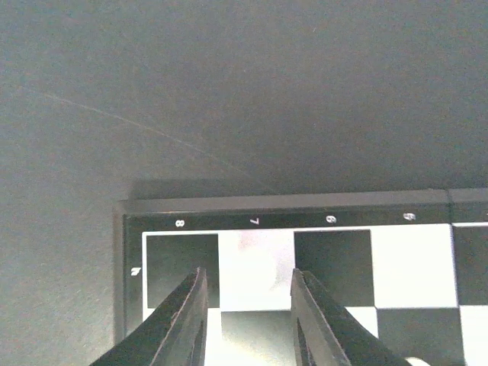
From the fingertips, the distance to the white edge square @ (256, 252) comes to 1.2 inches.
